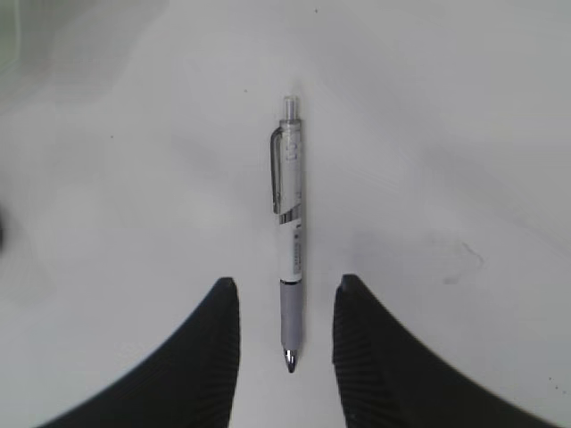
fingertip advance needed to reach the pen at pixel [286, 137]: 104 mm.
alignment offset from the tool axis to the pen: 4 mm to the right, then 12 mm up.
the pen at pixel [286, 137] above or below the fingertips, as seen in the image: Above.
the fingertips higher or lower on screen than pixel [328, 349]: Higher.
